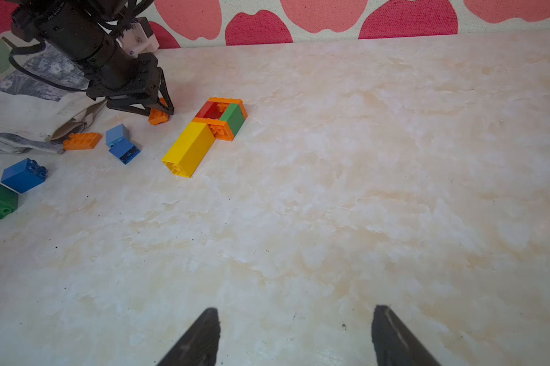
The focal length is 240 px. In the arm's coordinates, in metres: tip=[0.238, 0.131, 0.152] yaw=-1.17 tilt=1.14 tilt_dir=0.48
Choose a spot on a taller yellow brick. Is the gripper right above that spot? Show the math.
Taller yellow brick: at (182, 158)
Going straight down, the gripper lands at: (326, 358)
Gap right in the picture ~ -0.183 m
Gap up in the picture ~ 0.220 m
Picture right, in the arm's axes = (cos(yaw), sin(yaw)) = (cos(-1.17), sin(-1.17)) = (0.390, -0.921)
Picture up, in the arm's axes = (-sin(yaw), cos(yaw)) = (0.921, 0.390)
Move = gap right * picture right + gap up * picture up = -0.183 * (0.390, -0.921) + 0.220 * (0.921, 0.390) = (0.131, 0.254) m
New position = tip + move = (0.238, 0.131) + (0.131, 0.254) = (0.369, 0.385) m
Distance to move = sqrt(0.131**2 + 0.254**2) = 0.286 m
Lined up (within 0.02 m)? 0.286 >= 0.02, so no
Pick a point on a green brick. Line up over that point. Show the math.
Green brick: at (233, 116)
Going straight down, the gripper lands at: (326, 358)
Gap right in the picture ~ -0.122 m
Gap up in the picture ~ 0.298 m
Picture right, in the arm's axes = (cos(yaw), sin(yaw)) = (cos(-1.17), sin(-1.17)) = (0.390, -0.921)
Picture up, in the arm's axes = (-sin(yaw), cos(yaw)) = (0.921, 0.390)
Move = gap right * picture right + gap up * picture up = -0.122 * (0.390, -0.921) + 0.298 * (0.921, 0.390) = (0.227, 0.229) m
New position = tip + move = (0.238, 0.131) + (0.227, 0.229) = (0.465, 0.360) m
Distance to move = sqrt(0.227**2 + 0.229**2) = 0.322 m
Lined up already (within 0.02 m)? 0.322 >= 0.02, so no
